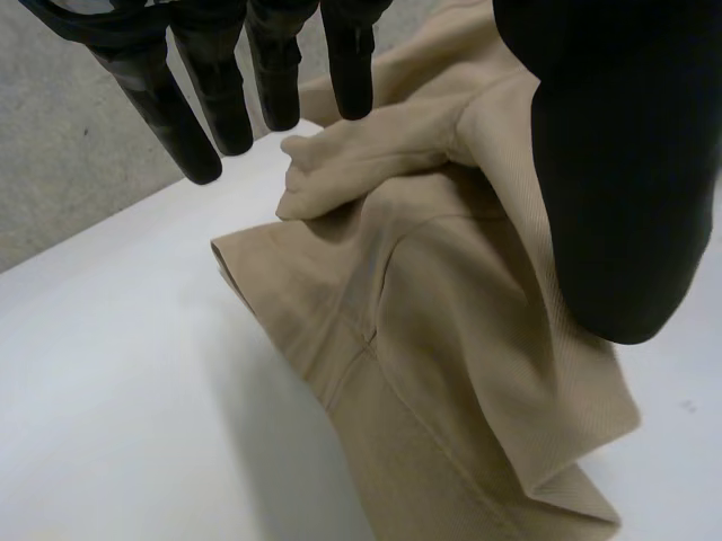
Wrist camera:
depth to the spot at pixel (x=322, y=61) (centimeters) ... 66
